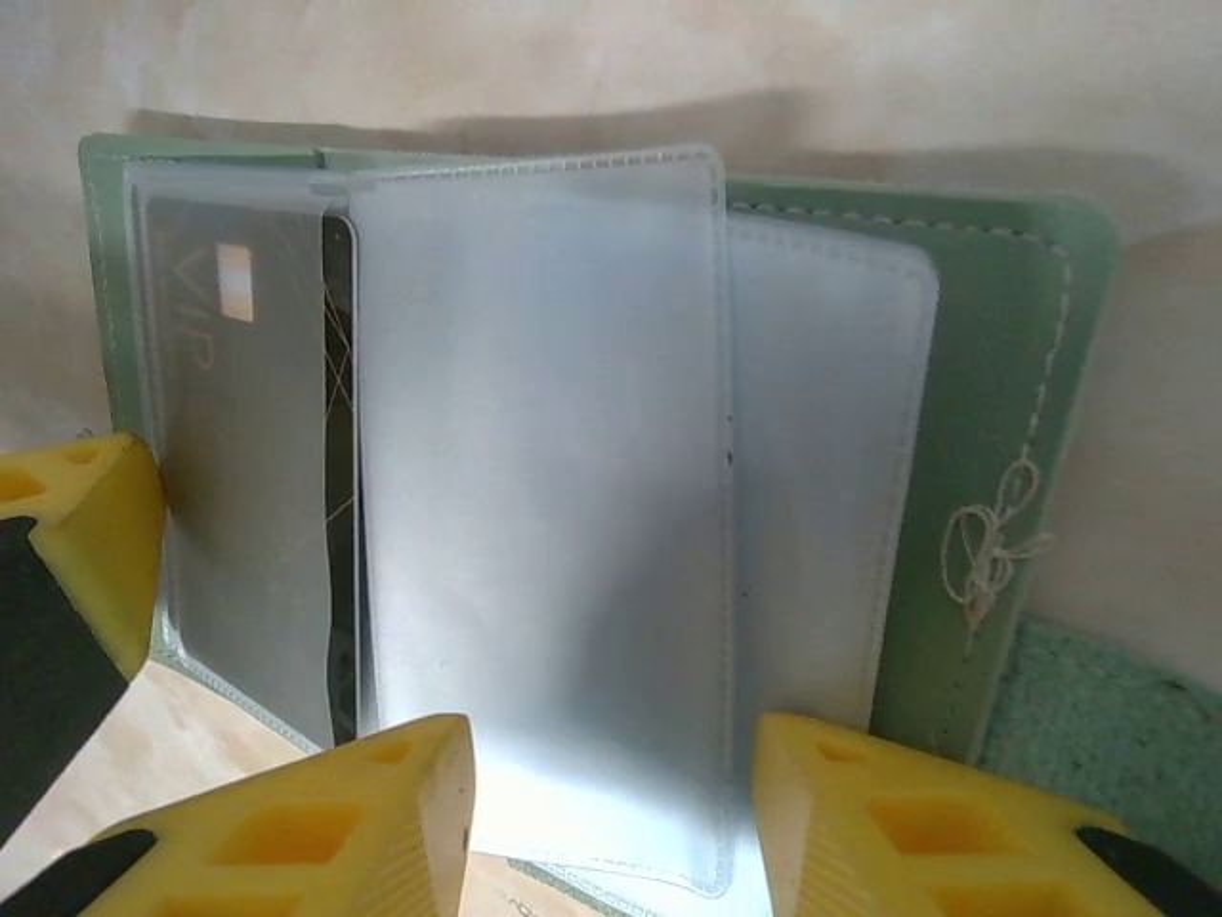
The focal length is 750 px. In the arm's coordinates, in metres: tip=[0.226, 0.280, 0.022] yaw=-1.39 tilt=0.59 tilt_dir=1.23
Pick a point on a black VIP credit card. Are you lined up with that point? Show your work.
Black VIP credit card: at (239, 440)
Going straight down, the gripper lands at: (638, 729)
Gap right in the image: about -0.070 m
Gap up in the image: about 0.034 m
Image right, in the arm's axes = (cos(yaw), sin(yaw)) = (cos(-1.39), sin(-1.39)) = (0.180, -0.984)
Image up, in the arm's axes = (-sin(yaw), cos(yaw)) = (0.984, 0.180)
Move = gap right * image right + gap up * image up = -0.070 * (0.180, -0.984) + 0.034 * (0.984, 0.180) = (0.021, 0.075) m
New position = tip + move = (0.226, 0.280) + (0.021, 0.075) = (0.247, 0.355) m
Distance to move = sqrt(0.021^2 + 0.075^2) = 0.078 m
Lined up (within 0.02 m)? 0.078 >= 0.02, so no
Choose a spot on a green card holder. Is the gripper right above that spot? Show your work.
Green card holder: at (993, 383)
Going straight down, the gripper lands at: (638, 729)
Gap right in the image: about 0.039 m
Gap up in the image: about 0.046 m
Image right, in the arm's axes = (cos(yaw), sin(yaw)) = (cos(-1.39), sin(-1.39)) = (0.180, -0.984)
Image up, in the arm's axes = (-sin(yaw), cos(yaw)) = (0.984, 0.180)
Move = gap right * image right + gap up * image up = 0.039 * (0.180, -0.984) + 0.046 * (0.984, 0.180) = (0.052, -0.030) m
New position = tip + move = (0.226, 0.280) + (0.052, -0.030) = (0.278, 0.250) m
Distance to move = sqrt(0.052^2 + (-0.030)^2) = 0.060 m
Lined up (within 0.02 m)? 0.060 >= 0.02, so no
